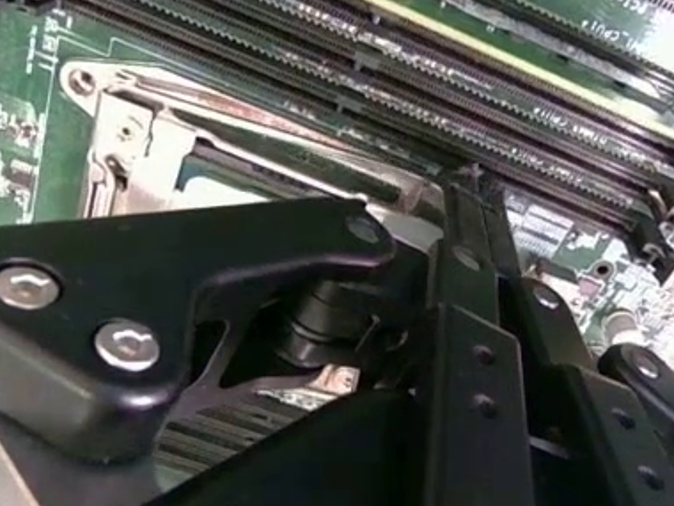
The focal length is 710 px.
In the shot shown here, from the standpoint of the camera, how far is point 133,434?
0.074 meters

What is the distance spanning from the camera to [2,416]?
0.076 m

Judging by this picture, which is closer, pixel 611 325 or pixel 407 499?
pixel 407 499

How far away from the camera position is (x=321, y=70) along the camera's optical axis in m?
0.146

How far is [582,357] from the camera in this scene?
112 millimetres

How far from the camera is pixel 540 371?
0.105 m

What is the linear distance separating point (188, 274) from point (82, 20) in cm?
8.5

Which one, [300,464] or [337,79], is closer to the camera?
[300,464]

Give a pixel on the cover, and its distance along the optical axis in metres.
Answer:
(126, 137), 0.157 metres

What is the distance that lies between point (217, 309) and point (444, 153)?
0.075m

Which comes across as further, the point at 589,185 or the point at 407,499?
the point at 589,185

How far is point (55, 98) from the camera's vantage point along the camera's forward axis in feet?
0.527

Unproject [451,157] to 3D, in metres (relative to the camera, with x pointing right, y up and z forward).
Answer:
(0.025, 0.021, 0.153)

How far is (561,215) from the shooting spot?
154mm

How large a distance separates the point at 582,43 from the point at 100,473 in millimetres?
115

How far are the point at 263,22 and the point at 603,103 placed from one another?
0.070 m

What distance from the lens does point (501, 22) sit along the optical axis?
135 mm

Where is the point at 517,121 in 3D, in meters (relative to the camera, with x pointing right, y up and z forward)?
(0.038, 0.027, 0.144)
